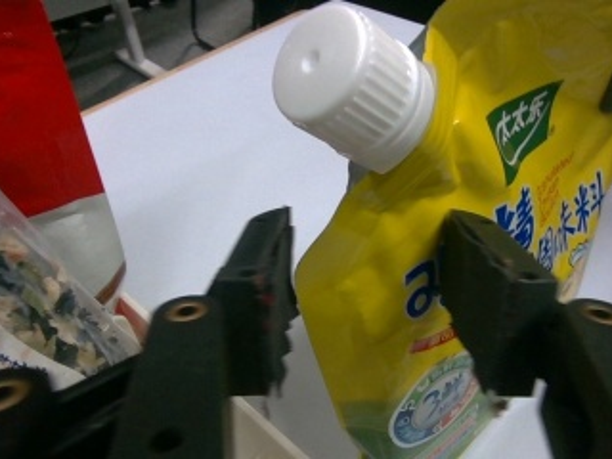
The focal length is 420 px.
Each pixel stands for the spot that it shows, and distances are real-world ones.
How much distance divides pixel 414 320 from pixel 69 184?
0.13 m

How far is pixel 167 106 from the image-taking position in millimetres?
404

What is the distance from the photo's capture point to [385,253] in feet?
0.33

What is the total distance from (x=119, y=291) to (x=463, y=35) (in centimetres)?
16.8

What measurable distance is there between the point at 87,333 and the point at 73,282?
1.7 cm

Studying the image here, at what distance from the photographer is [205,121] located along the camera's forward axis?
0.39 meters

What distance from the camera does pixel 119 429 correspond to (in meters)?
0.05

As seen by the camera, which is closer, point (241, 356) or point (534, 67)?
point (241, 356)

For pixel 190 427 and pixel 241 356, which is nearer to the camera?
pixel 190 427

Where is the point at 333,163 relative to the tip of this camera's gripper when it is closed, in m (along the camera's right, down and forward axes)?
(0.007, -0.062, 0.230)

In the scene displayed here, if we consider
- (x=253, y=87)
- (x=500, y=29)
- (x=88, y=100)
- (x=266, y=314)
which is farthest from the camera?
(x=88, y=100)

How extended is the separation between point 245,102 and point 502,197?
34.0 cm

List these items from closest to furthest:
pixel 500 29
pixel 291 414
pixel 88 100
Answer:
pixel 500 29 → pixel 291 414 → pixel 88 100

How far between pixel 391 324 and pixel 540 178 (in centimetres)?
6.4

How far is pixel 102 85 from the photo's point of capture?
1709 millimetres

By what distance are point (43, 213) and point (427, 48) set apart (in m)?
0.14

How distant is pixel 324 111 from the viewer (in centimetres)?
8.6

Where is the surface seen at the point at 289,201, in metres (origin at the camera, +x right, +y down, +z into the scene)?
(-0.012, -0.021, 0.314)

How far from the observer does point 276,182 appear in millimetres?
328

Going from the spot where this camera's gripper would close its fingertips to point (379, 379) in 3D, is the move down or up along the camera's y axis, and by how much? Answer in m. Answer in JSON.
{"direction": "down", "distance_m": 0.033}

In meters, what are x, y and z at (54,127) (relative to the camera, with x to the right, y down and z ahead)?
(-0.080, -0.033, 0.137)

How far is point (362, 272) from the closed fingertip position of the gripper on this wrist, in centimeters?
1.3

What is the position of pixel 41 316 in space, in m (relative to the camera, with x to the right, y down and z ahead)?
(-0.074, 0.024, 0.120)

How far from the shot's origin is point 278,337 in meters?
0.08

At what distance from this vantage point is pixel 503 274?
0.07 meters

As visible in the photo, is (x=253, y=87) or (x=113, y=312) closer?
(x=113, y=312)

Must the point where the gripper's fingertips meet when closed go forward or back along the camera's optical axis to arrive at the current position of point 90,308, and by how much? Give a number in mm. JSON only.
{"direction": "forward", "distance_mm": 30}
